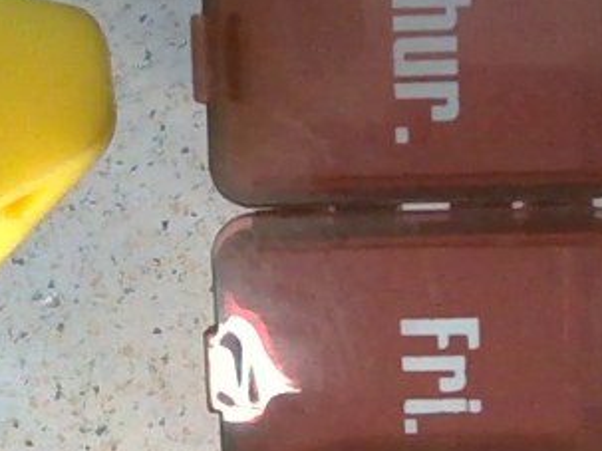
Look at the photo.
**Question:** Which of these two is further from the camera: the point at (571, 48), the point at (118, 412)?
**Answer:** The point at (118, 412).

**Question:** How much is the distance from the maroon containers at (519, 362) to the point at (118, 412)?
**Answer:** Approximately 209 mm.

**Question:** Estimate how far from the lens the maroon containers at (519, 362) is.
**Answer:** Approximately 66 mm.

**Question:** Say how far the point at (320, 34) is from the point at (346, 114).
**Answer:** Approximately 7 mm.

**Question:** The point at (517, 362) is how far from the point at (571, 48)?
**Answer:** Approximately 28 mm.

